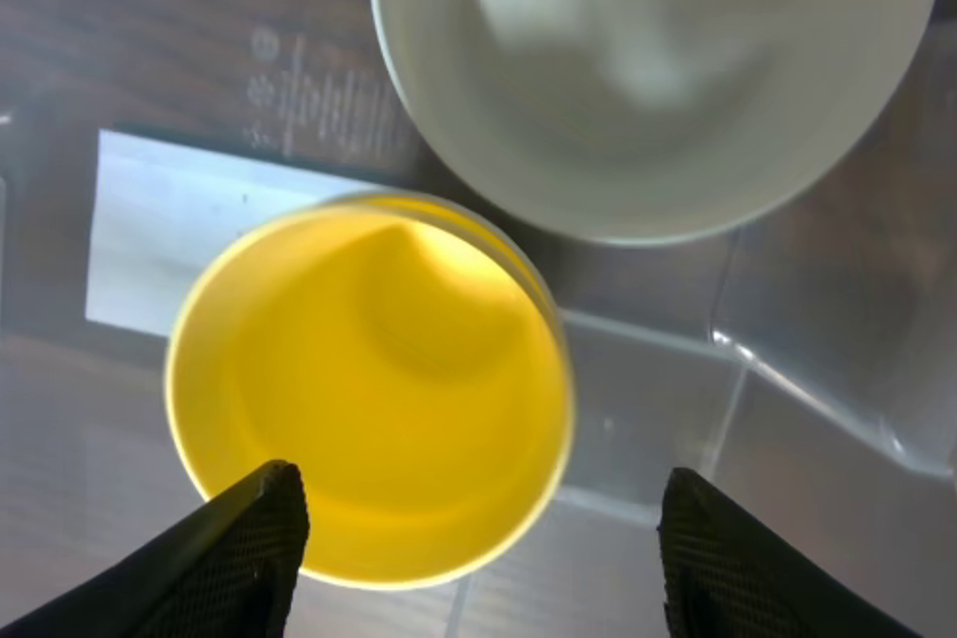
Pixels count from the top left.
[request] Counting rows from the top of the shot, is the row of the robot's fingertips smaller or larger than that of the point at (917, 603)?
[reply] smaller
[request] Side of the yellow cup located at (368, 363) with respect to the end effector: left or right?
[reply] left
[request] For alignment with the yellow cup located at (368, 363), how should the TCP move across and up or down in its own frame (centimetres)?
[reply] 3.6 centimetres to the left; 3.6 centimetres down
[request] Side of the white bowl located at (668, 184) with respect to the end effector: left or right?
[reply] right
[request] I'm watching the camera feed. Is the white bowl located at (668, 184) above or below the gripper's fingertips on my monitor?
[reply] above
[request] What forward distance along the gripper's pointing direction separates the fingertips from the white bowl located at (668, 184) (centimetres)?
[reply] about 9.2 centimetres
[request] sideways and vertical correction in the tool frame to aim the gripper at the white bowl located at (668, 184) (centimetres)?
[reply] 5.2 centimetres to the right; 2.8 centimetres up
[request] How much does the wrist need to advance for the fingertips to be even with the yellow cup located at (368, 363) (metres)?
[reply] about 0.105 metres
